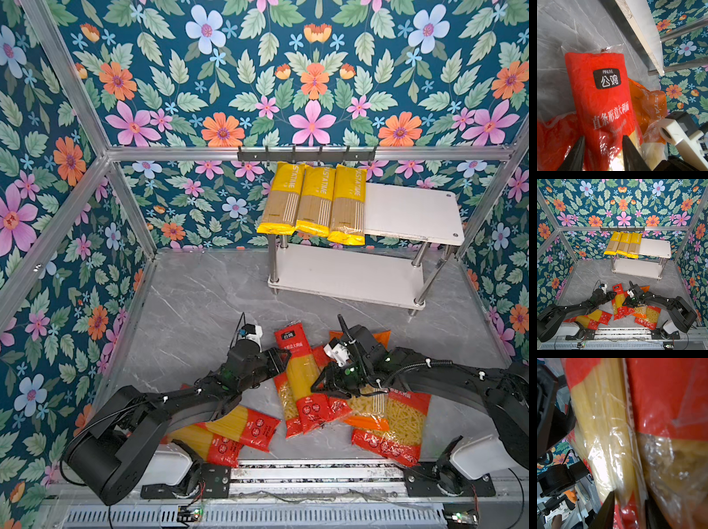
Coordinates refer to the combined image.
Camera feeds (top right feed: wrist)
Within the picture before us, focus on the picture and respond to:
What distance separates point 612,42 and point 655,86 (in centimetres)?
42.6

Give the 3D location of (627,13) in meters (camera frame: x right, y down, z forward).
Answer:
(0.008, -0.151, 0.219)

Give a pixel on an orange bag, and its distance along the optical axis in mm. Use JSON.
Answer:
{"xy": [648, 100], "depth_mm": 262}

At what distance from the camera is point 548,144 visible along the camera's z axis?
3.25 inches

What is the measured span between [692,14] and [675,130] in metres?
0.73

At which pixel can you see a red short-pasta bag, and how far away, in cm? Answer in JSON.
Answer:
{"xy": [553, 140], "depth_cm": 8.4}

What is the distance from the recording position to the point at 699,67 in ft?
2.24

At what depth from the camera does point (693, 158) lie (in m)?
0.16

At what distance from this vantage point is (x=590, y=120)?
3.42 inches

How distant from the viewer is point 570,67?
86 mm

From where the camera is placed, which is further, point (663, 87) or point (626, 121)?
point (663, 87)

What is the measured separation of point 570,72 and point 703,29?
2.838ft

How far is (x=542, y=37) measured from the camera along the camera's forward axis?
4.44 inches

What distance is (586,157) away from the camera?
6.3 centimetres

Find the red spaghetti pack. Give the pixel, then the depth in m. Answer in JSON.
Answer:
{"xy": [600, 103], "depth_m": 0.096}

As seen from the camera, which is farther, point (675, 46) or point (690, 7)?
point (675, 46)

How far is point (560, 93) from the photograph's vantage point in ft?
0.41

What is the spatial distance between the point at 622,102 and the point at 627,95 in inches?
0.73

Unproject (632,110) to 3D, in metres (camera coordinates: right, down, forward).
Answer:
(0.013, 0.033, 0.141)

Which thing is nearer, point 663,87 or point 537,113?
point 537,113
